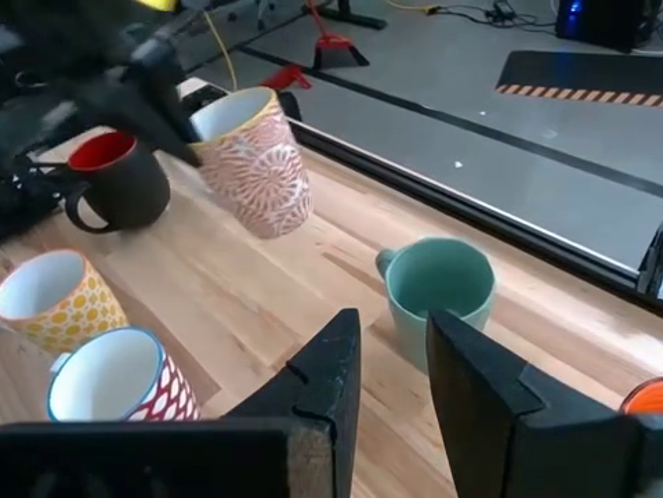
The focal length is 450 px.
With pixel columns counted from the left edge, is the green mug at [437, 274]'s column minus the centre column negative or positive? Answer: Positive.
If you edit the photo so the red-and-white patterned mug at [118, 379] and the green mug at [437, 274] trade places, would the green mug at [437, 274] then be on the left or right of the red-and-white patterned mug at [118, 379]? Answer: Left.
